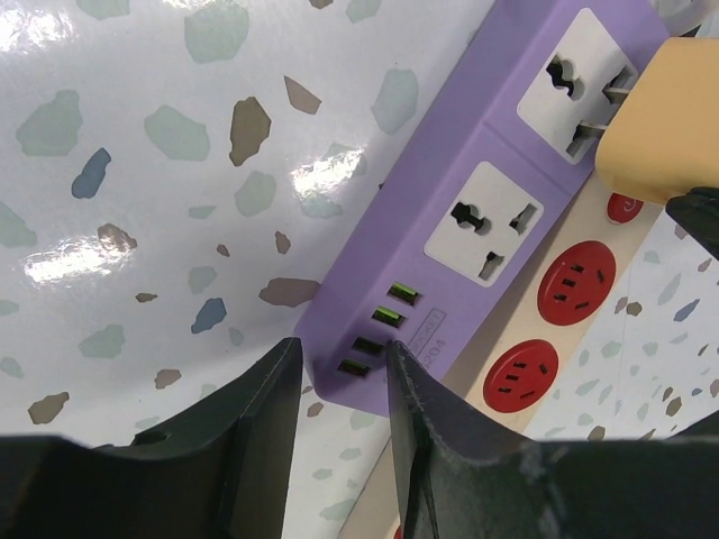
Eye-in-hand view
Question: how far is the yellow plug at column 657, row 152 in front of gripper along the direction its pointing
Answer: about 1.6 cm

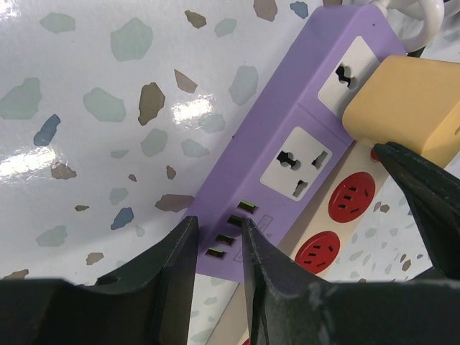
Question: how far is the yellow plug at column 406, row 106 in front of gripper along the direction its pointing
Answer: about 1.3 cm

